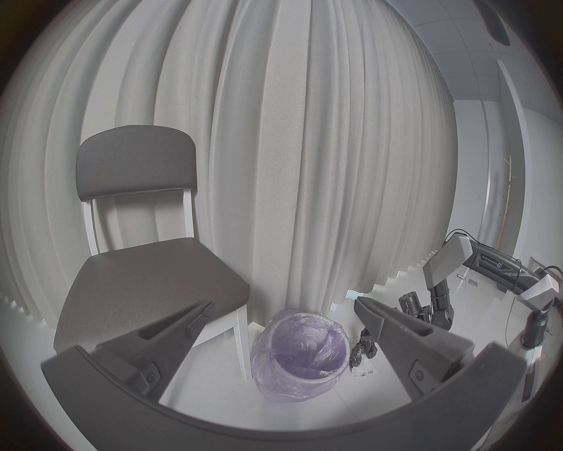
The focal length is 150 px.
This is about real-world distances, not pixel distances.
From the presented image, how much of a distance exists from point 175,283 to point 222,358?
1.495 ft

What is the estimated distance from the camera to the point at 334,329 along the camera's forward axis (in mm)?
398

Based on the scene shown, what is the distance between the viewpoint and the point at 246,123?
37.0 cm

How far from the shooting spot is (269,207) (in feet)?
1.559

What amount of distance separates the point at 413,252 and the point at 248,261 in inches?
57.08

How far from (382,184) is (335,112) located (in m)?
0.441

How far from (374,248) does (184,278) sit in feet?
2.860

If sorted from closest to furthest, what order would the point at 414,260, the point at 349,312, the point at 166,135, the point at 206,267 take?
the point at 206,267 → the point at 166,135 → the point at 349,312 → the point at 414,260

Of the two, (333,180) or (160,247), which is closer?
(160,247)

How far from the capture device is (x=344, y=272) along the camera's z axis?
72.2 centimetres

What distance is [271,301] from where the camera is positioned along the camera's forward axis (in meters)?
0.558

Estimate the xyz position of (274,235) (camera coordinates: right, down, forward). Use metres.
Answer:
(-0.020, 0.028, 0.492)

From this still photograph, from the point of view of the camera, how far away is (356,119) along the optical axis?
0.452m

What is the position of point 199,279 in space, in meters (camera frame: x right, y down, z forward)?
(-0.156, 0.103, 0.263)

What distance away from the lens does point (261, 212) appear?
48.7 cm

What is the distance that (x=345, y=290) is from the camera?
0.749 meters

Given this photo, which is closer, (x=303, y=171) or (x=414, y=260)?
(x=303, y=171)

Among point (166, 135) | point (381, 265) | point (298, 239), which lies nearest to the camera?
point (166, 135)

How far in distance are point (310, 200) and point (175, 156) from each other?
1.553 ft

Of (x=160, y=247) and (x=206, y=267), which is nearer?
(x=206, y=267)

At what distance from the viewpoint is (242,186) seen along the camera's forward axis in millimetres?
426

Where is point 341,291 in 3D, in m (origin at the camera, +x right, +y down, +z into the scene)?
(0.327, 0.347, 0.749)

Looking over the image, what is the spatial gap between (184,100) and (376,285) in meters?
1.499
